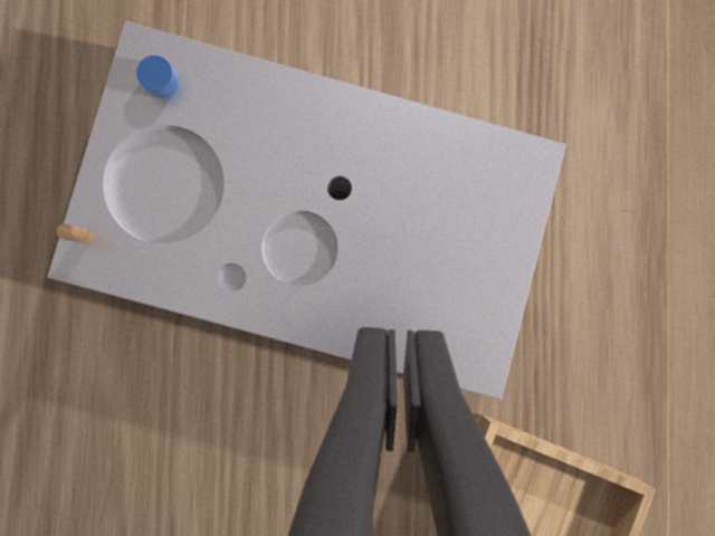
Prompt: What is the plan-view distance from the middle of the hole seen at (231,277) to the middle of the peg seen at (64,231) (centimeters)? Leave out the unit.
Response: 5.8

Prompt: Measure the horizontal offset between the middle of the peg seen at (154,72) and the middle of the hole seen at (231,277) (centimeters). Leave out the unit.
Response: 8.2

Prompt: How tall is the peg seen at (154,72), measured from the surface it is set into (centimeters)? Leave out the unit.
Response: 0.9

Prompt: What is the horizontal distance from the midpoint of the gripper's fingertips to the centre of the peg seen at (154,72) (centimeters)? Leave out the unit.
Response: 13.1

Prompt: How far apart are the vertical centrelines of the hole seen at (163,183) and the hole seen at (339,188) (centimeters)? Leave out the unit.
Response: 6.8

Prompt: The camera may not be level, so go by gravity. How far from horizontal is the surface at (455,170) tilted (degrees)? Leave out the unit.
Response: 0

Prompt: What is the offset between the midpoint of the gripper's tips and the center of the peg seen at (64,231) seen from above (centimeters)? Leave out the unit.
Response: 12.0

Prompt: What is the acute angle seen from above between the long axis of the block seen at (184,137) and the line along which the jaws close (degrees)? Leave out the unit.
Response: 12

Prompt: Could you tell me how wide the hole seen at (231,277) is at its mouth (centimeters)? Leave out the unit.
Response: 1.1

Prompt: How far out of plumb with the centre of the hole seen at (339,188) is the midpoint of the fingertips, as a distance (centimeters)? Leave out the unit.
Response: 6.0

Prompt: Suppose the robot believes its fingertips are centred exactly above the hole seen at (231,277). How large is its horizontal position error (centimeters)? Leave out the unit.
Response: 6.2

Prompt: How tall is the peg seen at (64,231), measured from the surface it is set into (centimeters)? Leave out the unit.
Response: 1.7

